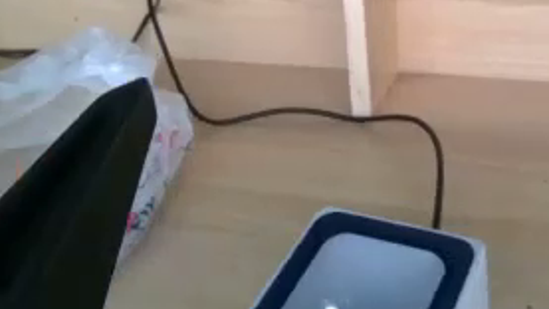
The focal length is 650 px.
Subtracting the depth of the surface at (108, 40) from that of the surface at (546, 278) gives -17.6 cm.
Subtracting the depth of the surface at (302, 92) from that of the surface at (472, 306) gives -32.7 cm.
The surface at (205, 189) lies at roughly 51.4 cm from the camera.
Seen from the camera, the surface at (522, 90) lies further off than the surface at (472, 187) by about 11.3 cm.
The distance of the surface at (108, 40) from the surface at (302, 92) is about 18.1 cm.
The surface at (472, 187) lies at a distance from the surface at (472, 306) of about 17.6 cm.
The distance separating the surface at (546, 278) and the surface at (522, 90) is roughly 24.9 cm.
